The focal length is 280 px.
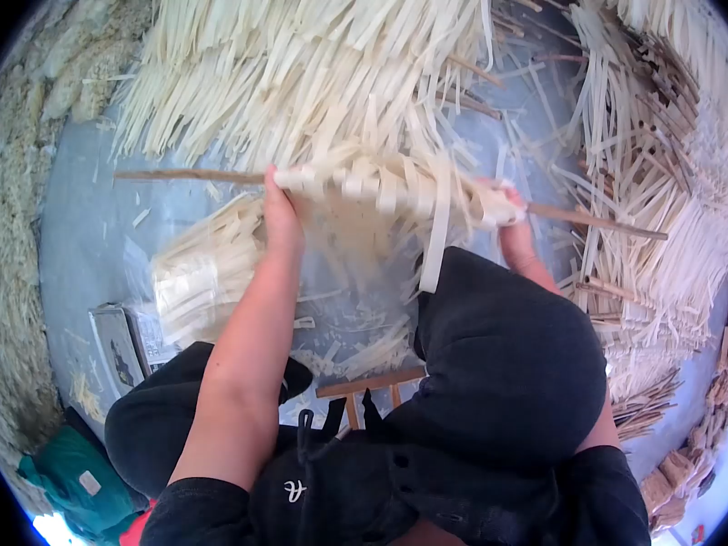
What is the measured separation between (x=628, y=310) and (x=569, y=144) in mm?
480

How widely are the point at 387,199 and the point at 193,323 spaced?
491 mm

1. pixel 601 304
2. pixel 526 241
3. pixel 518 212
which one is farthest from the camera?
pixel 601 304

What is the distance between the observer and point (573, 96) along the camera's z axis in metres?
0.520

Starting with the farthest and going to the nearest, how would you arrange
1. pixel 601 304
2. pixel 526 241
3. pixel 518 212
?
1. pixel 601 304
2. pixel 526 241
3. pixel 518 212

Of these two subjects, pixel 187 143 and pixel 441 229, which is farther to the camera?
pixel 187 143

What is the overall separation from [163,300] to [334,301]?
40.2cm

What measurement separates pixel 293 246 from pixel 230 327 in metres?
0.137

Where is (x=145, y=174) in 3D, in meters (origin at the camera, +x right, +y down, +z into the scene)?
(-0.411, -0.180, 0.377)

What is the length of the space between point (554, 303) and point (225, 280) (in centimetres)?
53.1

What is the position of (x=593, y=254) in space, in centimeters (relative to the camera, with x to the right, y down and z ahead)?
(55.0, -4.2, 50.0)

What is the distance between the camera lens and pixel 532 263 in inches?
13.68

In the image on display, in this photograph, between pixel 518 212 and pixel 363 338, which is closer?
pixel 518 212

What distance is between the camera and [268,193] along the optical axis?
0.359 m

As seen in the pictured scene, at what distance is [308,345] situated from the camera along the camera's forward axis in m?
0.637

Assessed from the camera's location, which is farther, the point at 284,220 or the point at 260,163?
the point at 260,163

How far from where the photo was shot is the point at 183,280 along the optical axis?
497 millimetres

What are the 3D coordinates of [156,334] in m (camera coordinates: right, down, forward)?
(-0.569, 0.169, 0.596)

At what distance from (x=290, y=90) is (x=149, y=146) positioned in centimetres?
46.1

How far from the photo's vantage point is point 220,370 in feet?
0.852

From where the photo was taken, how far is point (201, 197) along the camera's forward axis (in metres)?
0.591

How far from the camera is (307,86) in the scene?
492 mm

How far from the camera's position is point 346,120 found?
1.690 feet
